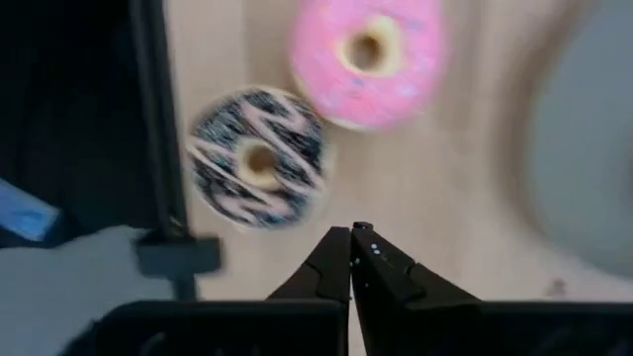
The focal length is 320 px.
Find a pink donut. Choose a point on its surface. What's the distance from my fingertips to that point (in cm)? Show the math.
Where the fingertips would meet: pixel (348, 234), depth ≈ 10.9 cm
Pink donut: pixel (368, 97), depth ≈ 16.5 cm
Ahead = object depth - fingertip depth = 16.5 - 10.9 = 5.6 cm
Right of the fingertips ≈ 1.6 cm
Down from the fingertips ≈ -6.1 cm
Distance = sqrt(ahead^2 + right^2 + down^2) = sqrt(5.6^2 + 1.6^2 + (-6.1)^2) = 8.4 cm
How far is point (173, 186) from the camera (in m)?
0.201
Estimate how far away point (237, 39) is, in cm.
18.2
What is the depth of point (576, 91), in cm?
18.5
